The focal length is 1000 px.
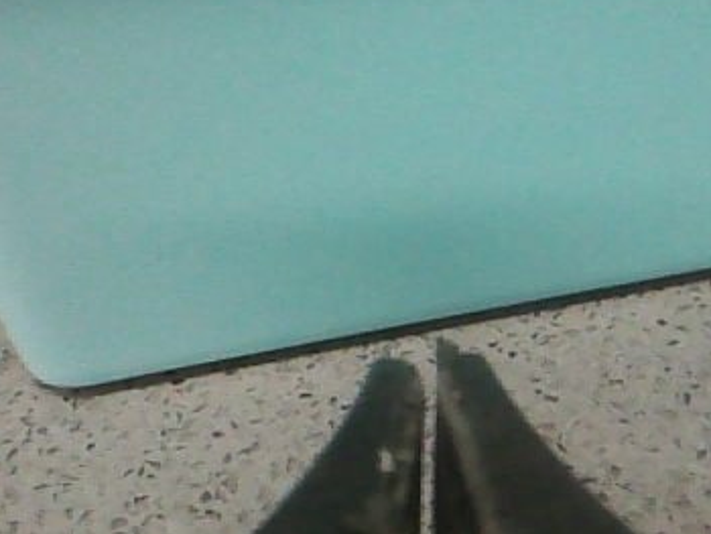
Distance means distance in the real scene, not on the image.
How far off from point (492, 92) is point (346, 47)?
0.086 feet

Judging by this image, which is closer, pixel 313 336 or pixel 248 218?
pixel 248 218

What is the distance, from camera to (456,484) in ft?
0.306

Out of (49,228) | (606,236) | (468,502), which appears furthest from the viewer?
(606,236)

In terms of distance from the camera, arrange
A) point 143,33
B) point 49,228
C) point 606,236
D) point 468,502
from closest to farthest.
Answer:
point 468,502
point 143,33
point 49,228
point 606,236

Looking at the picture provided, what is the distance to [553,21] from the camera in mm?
156

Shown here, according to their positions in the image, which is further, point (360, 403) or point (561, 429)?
point (561, 429)

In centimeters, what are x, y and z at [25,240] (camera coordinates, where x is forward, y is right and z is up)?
(17.0, -5.4, 0.5)

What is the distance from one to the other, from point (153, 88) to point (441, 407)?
0.255 ft

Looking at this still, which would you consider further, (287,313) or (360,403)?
(287,313)

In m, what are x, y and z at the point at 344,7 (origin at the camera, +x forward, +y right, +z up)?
(0.149, -0.002, 0.039)

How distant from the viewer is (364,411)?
0.098 meters

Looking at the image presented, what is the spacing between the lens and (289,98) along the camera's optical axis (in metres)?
0.158

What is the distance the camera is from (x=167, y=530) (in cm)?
17.3

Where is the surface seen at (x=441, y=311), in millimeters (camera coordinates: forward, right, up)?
(197, 17, -9)

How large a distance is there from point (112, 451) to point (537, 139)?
95 millimetres

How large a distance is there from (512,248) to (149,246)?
0.217 feet

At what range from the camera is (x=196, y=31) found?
14.8cm

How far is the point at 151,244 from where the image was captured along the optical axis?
17.4cm

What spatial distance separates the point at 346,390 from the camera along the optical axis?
0.634ft

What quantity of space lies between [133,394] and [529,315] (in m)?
0.080

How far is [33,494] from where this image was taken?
183mm

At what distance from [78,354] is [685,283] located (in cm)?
12.1
